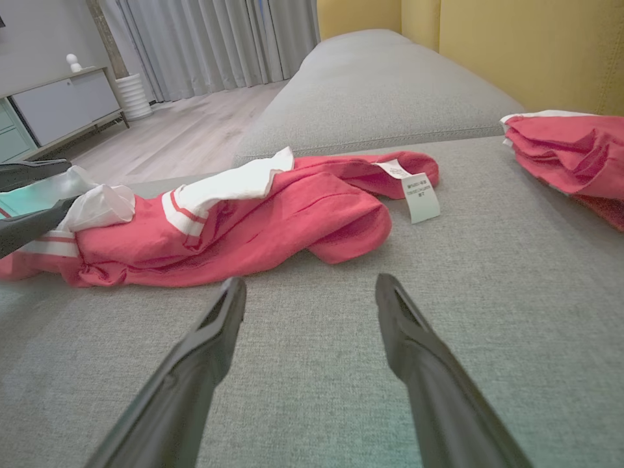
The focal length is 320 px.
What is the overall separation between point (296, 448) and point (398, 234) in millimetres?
149

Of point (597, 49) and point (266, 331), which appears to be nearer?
point (266, 331)

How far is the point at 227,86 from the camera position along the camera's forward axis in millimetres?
3565

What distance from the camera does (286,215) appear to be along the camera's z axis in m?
0.212

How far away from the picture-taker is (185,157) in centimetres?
180.1

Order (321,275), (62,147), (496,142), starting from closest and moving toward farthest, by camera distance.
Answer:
1. (321,275)
2. (496,142)
3. (62,147)

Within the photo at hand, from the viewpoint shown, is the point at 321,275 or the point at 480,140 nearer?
the point at 321,275

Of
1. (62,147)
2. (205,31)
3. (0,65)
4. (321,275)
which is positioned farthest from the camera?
(205,31)

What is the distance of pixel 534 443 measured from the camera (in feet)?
0.381

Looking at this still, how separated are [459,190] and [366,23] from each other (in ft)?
8.458

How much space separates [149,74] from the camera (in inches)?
140.45

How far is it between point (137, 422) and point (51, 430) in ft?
0.485

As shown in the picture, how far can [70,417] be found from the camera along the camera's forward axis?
15.3 centimetres

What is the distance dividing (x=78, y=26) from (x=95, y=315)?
364.9 cm

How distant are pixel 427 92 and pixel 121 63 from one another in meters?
3.289

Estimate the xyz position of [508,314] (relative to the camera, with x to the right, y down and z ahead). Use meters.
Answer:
(0.101, 0.041, 0.161)

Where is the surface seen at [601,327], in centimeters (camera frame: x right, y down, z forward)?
(14.0, 4.5, 14.9)

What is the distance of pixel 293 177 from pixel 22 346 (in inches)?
8.44

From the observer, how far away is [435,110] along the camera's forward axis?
22.13 inches

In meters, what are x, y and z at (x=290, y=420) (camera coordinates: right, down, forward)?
(-0.009, 0.083, 0.136)

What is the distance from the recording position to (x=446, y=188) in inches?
10.67

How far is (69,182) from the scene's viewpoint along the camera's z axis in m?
0.262

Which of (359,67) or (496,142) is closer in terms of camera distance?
(496,142)
